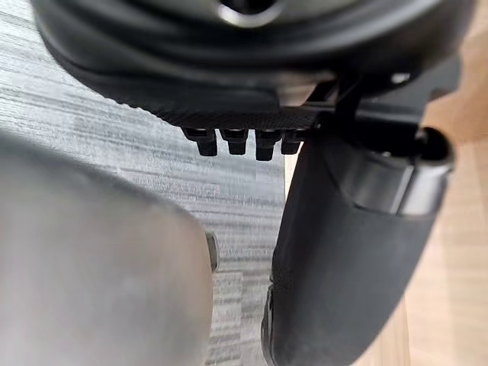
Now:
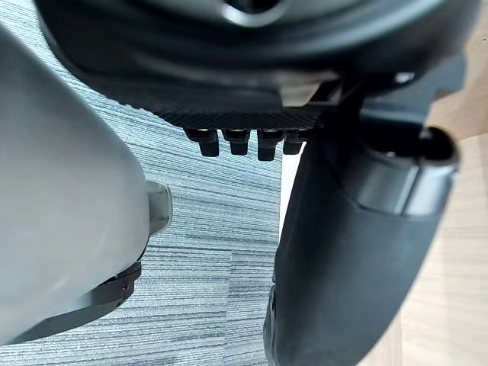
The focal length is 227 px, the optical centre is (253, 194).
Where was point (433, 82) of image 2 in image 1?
on the gripper
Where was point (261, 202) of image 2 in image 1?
[268, 219]
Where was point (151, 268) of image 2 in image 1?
hidden
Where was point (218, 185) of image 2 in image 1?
[225, 206]
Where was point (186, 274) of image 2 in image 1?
hidden
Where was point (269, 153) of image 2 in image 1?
on the gripper
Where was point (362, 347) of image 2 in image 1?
on the gripper
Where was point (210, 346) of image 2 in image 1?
out of view
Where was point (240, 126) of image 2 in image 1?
on the gripper
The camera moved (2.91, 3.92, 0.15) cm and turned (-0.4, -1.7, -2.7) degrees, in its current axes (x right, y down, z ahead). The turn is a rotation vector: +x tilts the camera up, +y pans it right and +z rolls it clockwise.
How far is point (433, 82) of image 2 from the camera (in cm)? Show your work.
Same point in image 1: it moves with the camera, so can't triangulate
Estimated depth ≈ 4.6 cm
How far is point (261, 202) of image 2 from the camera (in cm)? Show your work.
Same point in image 1: (268, 219)
Lens distortion: small
With the camera's turn undone = (268, 219) rotated by (0.4, 1.7, 2.7) degrees = (274, 218)
Shift in y = 218 − 202 = 16 px
Pixels from centre = 218 − 194 = 24 px
Depth = (focal length × move down − pixels from centre × move ahead) / shift = (227 × 3.92 − 24 × 0.15) / 16 = (889.84 − 3.6) / 16 = 886.24 / 16 = 55.4 cm
